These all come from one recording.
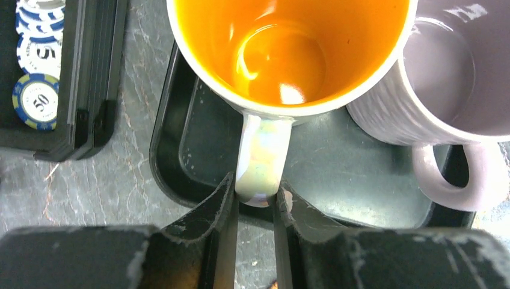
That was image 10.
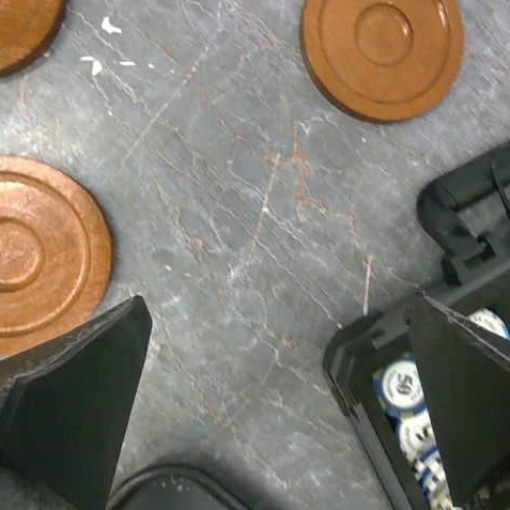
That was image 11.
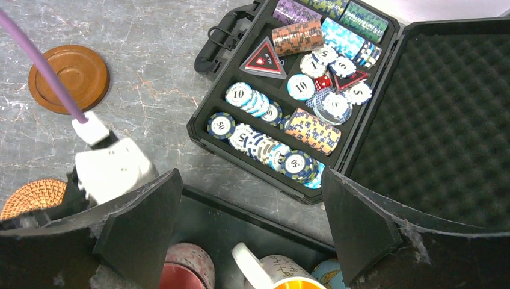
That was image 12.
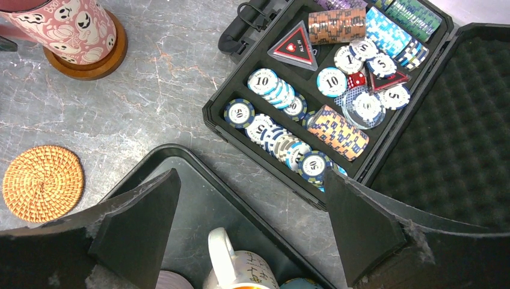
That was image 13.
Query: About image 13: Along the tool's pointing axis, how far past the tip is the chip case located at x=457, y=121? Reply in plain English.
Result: Measured along the approach axis, the fingertips are short of the chip case located at x=457, y=121 by 5.8 inches.
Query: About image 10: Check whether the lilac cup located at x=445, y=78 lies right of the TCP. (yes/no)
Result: Yes
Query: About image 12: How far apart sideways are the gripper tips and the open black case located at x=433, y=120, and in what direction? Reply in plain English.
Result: Measured sideways from the fingers, the position of the open black case located at x=433, y=120 is 9.5 inches to the right.
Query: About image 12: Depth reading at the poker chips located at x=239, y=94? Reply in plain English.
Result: Along the camera's viewing axis, the poker chips located at x=239, y=94 is 14.6 inches out.
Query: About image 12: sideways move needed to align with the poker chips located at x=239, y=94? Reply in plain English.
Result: The lateral move that lines the hand up with the poker chips located at x=239, y=94 is 0.8 inches to the left.
